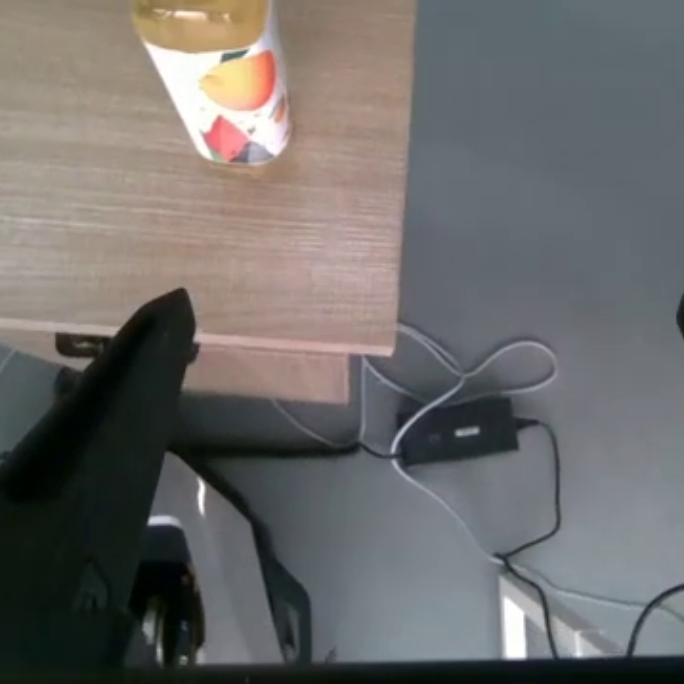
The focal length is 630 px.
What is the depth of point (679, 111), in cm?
126.3
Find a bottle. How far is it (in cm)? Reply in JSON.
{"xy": [209, 35], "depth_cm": 27.0}
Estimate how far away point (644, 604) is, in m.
1.051
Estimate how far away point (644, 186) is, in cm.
122.4
